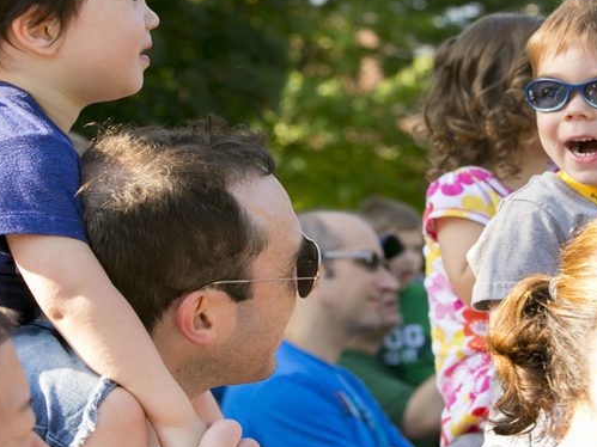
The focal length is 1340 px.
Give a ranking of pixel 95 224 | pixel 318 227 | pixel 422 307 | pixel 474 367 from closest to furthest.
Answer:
pixel 95 224 < pixel 474 367 < pixel 318 227 < pixel 422 307

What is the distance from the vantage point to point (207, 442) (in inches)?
101

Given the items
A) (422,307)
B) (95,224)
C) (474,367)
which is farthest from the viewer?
(422,307)

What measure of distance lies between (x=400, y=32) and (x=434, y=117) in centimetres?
2609

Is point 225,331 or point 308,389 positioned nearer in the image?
point 225,331

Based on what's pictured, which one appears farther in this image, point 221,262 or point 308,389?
point 308,389

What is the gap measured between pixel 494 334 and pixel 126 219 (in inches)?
35.7

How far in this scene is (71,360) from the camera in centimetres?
260

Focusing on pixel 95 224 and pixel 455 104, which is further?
pixel 455 104

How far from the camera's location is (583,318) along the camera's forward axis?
9.09 ft

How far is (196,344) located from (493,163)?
166cm

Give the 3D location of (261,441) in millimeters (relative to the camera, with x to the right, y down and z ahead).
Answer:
(-139, 815, 4991)

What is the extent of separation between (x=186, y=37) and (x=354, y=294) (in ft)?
40.2

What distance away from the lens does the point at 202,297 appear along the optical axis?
2777mm

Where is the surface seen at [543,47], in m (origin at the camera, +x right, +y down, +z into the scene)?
(0.66, -0.48, 3.61)

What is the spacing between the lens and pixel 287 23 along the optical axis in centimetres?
2052

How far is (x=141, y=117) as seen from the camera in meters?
16.8

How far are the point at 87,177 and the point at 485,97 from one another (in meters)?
1.76

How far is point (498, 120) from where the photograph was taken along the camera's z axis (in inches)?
159

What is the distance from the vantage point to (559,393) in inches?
114

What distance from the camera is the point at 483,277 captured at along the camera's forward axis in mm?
3334

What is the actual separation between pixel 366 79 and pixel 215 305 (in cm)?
3027

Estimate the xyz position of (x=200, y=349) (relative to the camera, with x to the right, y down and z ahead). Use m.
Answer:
(-0.21, 0.27, 2.81)
